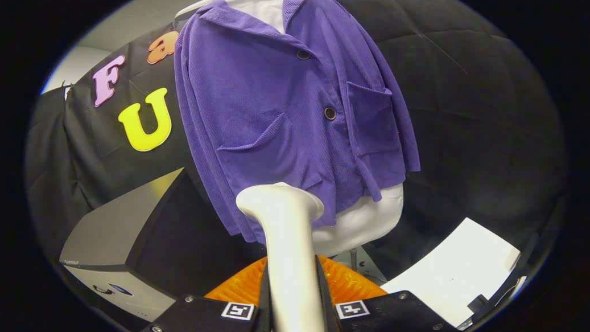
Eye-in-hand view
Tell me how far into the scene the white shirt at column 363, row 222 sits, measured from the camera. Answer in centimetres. Approximately 35.1 cm.
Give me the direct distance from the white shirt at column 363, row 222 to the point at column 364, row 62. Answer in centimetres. Approximately 35.9 cm.
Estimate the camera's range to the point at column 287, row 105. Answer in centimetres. Approximately 28.6 cm.
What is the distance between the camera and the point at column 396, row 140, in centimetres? Approximately 31.7 cm.
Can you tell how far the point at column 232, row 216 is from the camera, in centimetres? Approximately 33.3 cm.
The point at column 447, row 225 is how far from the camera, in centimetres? Approximately 56.2 cm.
